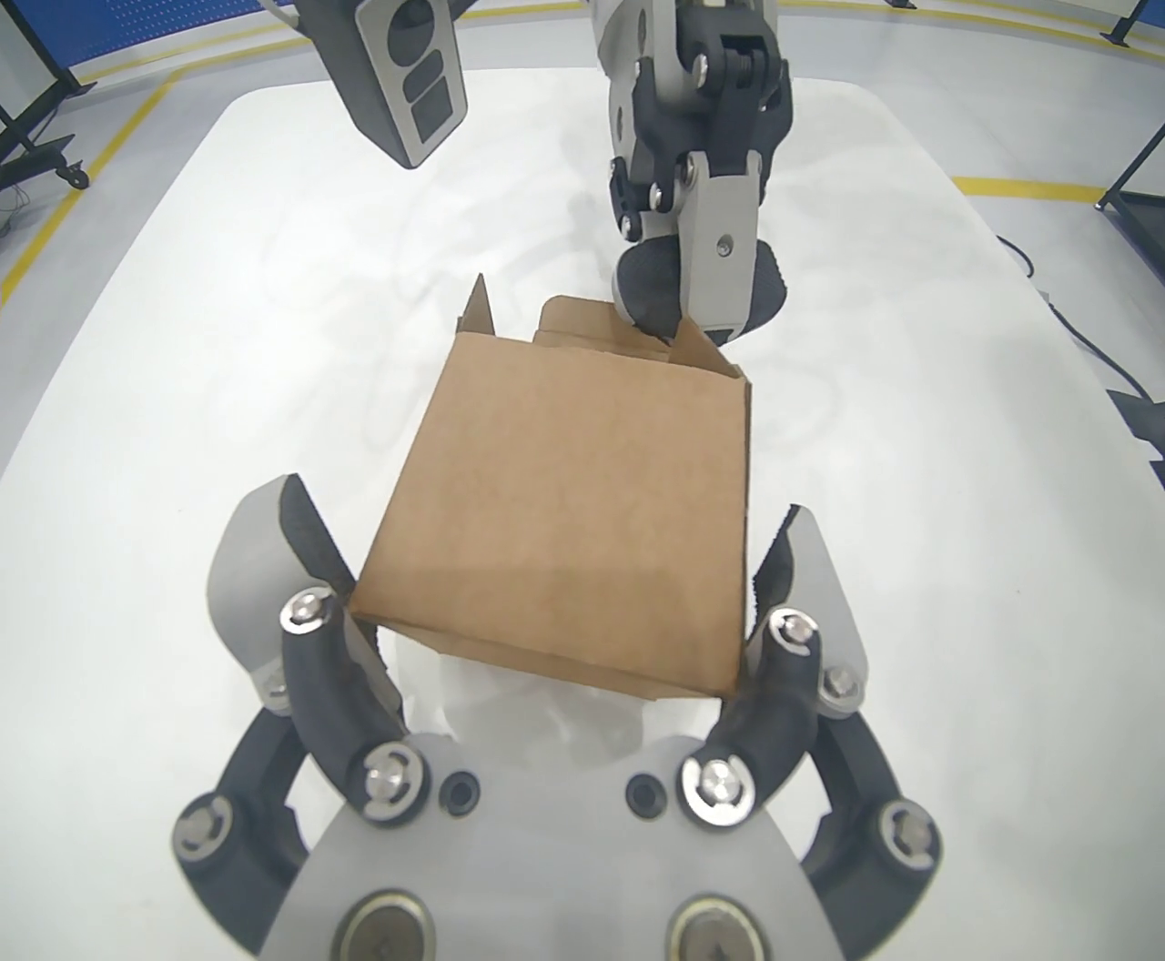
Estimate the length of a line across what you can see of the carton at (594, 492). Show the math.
Actual size: about 7.9 cm
Opposite edges: (409, 452), (745, 526)
Size in pixels = sqrt((745 - 409)^2 + (526 - 452)^2) = 344 px
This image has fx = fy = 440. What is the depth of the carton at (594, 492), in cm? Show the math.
Depth = focal length * actual size / size in pixels = 440 * 7.9 / 344 = 10.1 cm
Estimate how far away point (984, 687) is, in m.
0.15
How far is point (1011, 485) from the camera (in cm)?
19.1
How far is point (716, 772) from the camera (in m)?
0.06
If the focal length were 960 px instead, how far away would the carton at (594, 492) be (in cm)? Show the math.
Depth = focal length * actual size / size in pixels = 960 * 7.9 / 344 = 22.0 cm
